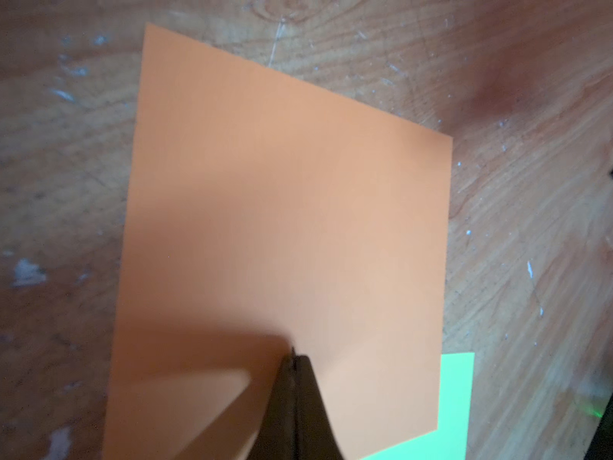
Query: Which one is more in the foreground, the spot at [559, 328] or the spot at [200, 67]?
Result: the spot at [200, 67]
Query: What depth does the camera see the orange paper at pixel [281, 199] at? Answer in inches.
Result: 3.7 inches
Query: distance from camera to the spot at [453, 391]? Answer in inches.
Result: 5.8 inches
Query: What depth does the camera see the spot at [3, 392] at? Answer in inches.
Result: 2.4 inches
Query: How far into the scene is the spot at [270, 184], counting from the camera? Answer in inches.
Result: 3.7 inches
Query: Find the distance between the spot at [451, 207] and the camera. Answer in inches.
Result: 5.7 inches
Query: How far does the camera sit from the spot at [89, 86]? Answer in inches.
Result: 2.6 inches
